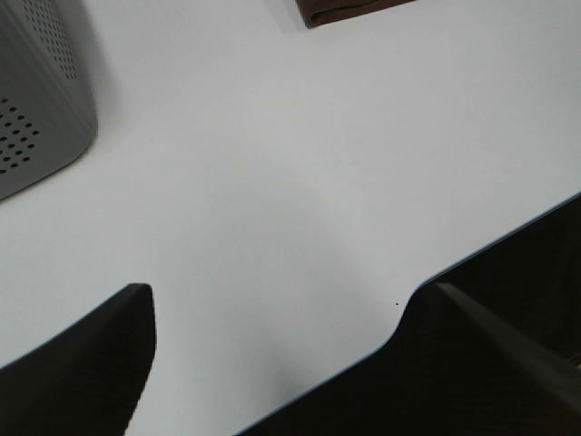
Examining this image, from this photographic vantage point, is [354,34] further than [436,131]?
Yes

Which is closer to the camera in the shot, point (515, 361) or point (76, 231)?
point (515, 361)

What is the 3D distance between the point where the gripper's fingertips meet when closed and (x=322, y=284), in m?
0.232

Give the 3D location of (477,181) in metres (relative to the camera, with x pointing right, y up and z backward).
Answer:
(0.158, 0.014, -0.379)

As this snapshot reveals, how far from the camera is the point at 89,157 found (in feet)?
1.371

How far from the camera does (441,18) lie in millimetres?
465

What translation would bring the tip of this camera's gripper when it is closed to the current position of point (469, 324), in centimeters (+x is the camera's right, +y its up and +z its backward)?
(3.8, 0.5, 2.6)

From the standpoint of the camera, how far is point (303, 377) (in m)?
0.319

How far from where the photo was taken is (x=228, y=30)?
0.479 metres

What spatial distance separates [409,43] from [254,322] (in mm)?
311

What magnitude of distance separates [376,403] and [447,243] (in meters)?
0.132

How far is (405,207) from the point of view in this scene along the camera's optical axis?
1.222 ft

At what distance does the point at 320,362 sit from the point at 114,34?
0.397 meters

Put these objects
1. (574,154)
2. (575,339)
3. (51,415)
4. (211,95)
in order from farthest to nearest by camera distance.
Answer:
(211,95)
(574,154)
(575,339)
(51,415)

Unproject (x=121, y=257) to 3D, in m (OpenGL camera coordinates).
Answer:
(-0.138, -0.049, -0.371)

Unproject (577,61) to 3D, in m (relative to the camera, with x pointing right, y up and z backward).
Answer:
(0.274, 0.130, -0.428)

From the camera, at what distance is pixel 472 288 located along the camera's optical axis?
1.122 feet

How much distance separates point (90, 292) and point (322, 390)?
196 millimetres

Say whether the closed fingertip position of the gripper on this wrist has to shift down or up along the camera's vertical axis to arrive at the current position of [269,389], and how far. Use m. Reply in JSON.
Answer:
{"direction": "down", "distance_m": 0.103}

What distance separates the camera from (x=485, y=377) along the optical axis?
8.9 cm

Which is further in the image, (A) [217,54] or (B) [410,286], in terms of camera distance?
(A) [217,54]

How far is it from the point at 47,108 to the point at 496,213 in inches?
14.38

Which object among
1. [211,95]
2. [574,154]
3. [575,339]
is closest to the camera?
[575,339]

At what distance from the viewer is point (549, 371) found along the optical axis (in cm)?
7.8

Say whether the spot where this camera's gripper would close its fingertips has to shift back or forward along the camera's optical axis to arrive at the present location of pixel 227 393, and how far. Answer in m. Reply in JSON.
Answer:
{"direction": "forward", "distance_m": 0.197}

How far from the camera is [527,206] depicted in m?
0.365

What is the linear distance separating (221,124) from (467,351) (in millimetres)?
359
